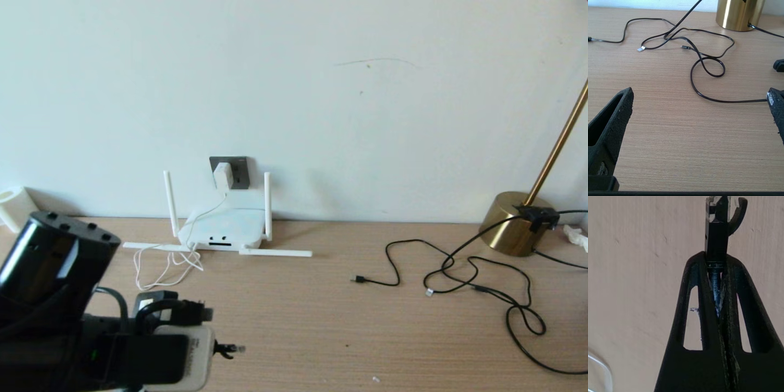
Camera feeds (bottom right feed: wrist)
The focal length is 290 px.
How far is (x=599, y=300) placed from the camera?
35.0cm

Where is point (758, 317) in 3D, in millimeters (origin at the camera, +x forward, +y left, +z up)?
(95, -24, -8)

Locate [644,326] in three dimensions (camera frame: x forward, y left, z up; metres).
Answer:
(0.329, 0.046, -0.036)

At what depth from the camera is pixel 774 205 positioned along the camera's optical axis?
0.234 m

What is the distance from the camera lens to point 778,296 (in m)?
0.251

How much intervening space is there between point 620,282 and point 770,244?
0.173 m

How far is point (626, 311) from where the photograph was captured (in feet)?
1.099

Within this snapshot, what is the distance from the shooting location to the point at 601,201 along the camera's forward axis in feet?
1.038

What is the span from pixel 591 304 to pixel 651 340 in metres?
0.090

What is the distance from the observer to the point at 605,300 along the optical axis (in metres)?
0.346

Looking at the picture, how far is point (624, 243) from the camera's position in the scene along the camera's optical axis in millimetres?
315

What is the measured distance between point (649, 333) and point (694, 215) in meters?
0.139

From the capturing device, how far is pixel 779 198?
231 mm

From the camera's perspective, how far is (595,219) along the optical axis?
0.326 m

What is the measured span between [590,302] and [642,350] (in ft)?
0.289

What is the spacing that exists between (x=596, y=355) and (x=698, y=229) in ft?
0.688

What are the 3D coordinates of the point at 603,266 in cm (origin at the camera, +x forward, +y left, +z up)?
(33.7, 9.6, 3.2)
